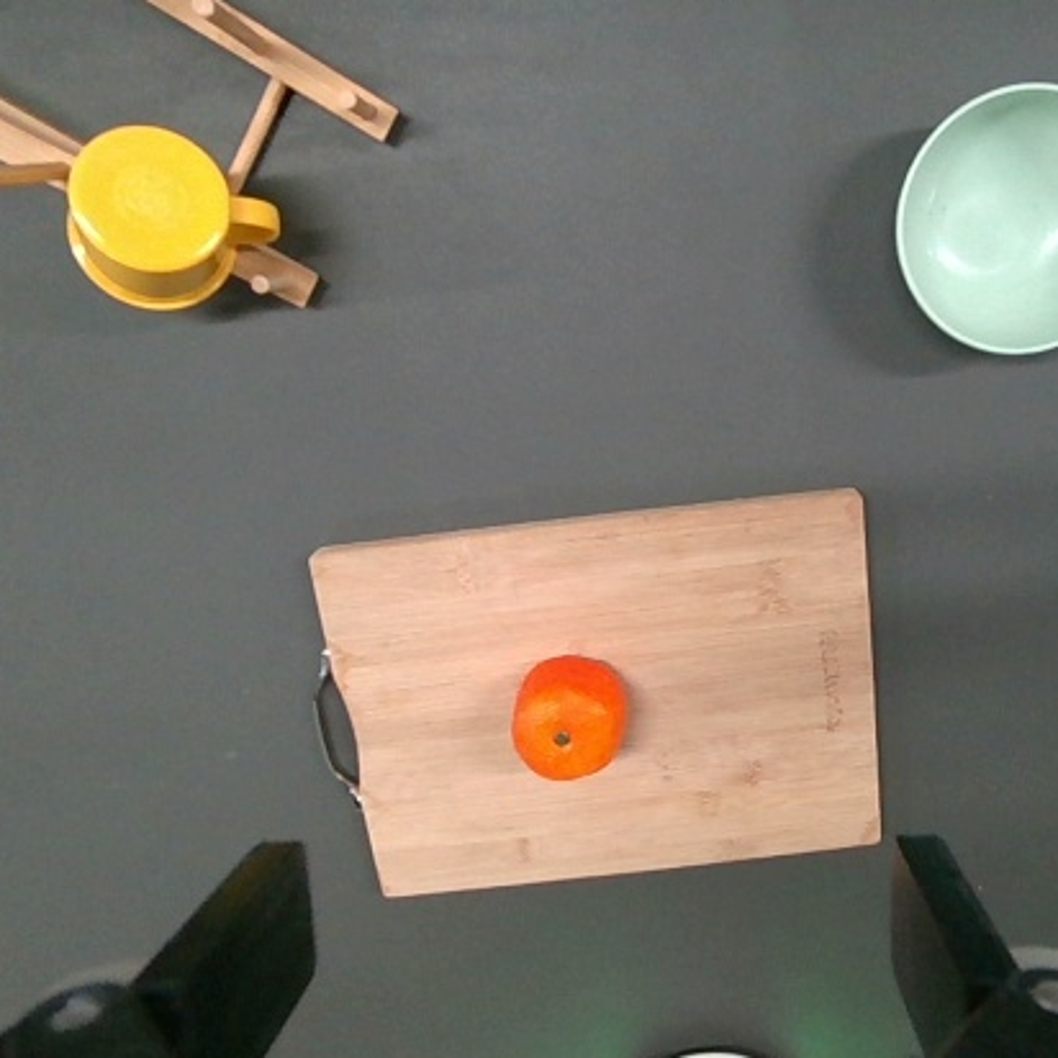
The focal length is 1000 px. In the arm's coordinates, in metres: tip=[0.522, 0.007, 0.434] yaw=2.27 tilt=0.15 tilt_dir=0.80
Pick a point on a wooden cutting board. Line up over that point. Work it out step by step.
Wooden cutting board: pixel (730, 607)
Spot straight below the gripper: (638, 454)
Error right in the image ≈ 0.054 m
Error up in the image ≈ -0.094 m
Image right, in the arm's axes = (cos(yaw), sin(yaw)) = (cos(2.27), sin(2.27)) = (-0.644, 0.765)
Image up, in the arm's axes = (-sin(yaw), cos(yaw)) = (-0.765, -0.644)
Move = error right · image right + error up · image up = 0.054 · (-0.644, 0.765) + (-0.094) · (-0.765, -0.644) = (0.037, 0.102) m
New position = tip + move = (0.522, 0.007) + (0.037, 0.102) = (0.559, 0.109) m
Length of the move = √(0.037² + 0.102²) = 0.109 m
Lined up before the move (within 0.02 m)? 0.109 ≥ 0.02, so no
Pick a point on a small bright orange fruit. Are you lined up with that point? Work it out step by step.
Small bright orange fruit: pixel (571, 697)
Spot straight below the gripper: (638, 454)
Error right in the image ≈ -0.041 m
Error up in the image ≈ -0.128 m
Image right, in the arm's axes = (cos(yaw), sin(yaw)) = (cos(2.27), sin(2.27)) = (-0.644, 0.765)
Image up, in the arm's axes = (-sin(yaw), cos(yaw)) = (-0.765, -0.644)
Move = error right · image right + error up · image up = -0.041 · (-0.644, 0.765) + (-0.128) · (-0.765, -0.644) = (0.124, 0.051) m
New position = tip + move = (0.522, 0.007) + (0.124, 0.051) = (0.646, 0.058) m
Length of the move = √(0.124² + 0.051²) = 0.134 m
Lined up (within 0.02 m)? 0.134 ≥ 0.02, so no
